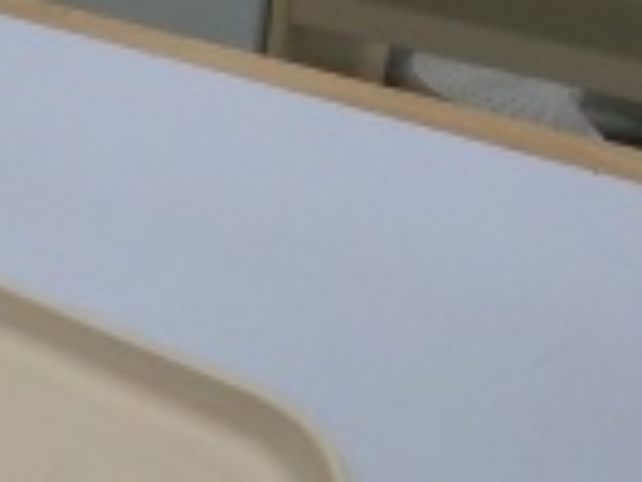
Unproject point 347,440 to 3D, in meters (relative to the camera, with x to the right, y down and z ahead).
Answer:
(0.005, 0.047, 0.267)

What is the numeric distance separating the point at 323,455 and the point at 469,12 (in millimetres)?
1275

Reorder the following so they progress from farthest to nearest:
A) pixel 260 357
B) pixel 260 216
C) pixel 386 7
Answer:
pixel 386 7
pixel 260 216
pixel 260 357

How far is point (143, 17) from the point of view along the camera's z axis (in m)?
1.621

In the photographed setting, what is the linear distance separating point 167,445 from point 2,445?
0.126 feet

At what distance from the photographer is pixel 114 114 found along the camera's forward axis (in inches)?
16.85

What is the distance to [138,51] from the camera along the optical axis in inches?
19.75

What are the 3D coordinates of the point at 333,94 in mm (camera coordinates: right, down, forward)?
(4, -73, 535)

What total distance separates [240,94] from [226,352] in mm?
199

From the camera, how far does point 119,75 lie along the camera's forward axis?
18.56 inches

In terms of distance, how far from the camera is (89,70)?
0.470 m

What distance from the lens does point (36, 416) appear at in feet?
0.823

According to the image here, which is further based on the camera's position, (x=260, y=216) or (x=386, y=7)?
(x=386, y=7)

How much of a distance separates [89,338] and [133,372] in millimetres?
15

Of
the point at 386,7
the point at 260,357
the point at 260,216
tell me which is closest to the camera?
the point at 260,357

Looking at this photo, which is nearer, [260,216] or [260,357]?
[260,357]

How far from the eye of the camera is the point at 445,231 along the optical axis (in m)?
0.379

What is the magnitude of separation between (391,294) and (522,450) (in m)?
0.071

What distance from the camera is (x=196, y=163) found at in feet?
1.305

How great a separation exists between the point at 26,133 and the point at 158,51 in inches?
6.48

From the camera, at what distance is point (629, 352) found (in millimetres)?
326

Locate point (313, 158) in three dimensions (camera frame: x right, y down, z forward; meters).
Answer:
(-0.004, -0.032, 0.416)
